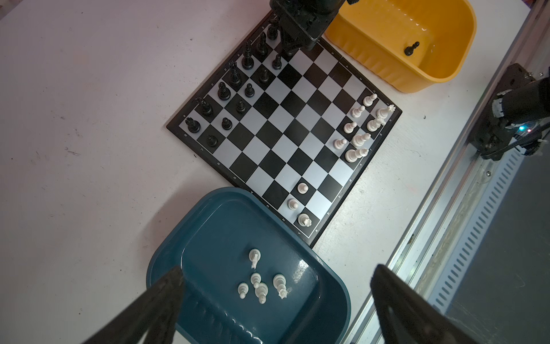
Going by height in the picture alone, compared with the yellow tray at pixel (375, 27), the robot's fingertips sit lower.
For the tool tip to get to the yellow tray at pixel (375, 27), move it 19.5cm to the right, 14.8cm up and 37.7cm forward.
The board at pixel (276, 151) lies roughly 22.7cm from the fingertips.
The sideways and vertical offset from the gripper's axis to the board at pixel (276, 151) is 0.3cm to the right and 2.6cm down.
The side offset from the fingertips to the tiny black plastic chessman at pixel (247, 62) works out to 4.1cm to the left.
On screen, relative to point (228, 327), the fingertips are higher.
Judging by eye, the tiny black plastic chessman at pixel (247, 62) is 30.4cm from the camera.
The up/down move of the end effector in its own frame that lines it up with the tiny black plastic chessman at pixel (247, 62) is 9.2cm up.
